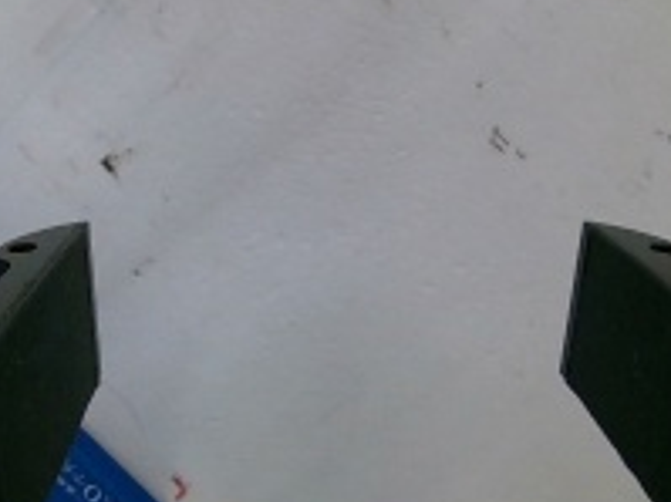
Find a white table. Give the pixel, then the depth in inches.
(365,156), 10.8 in

In the actual world, the surface at (220,38) is how far from the surface at (436,173)? Answer in inches.
Roughly 3.7 in

